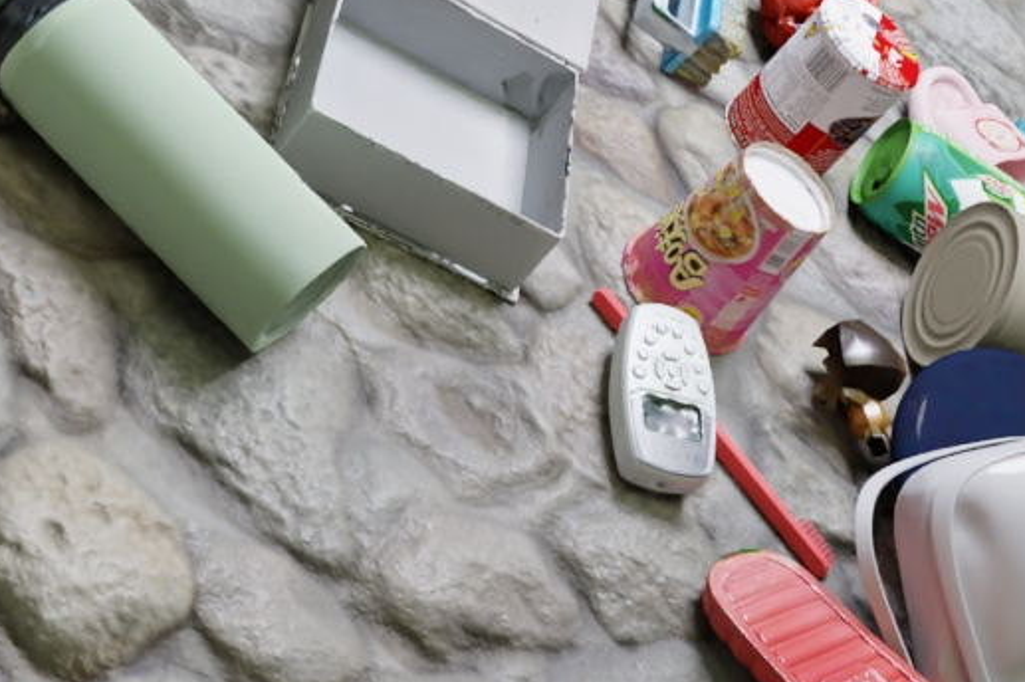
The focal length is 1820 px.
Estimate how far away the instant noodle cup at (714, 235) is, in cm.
111.3
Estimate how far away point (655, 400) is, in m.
1.013
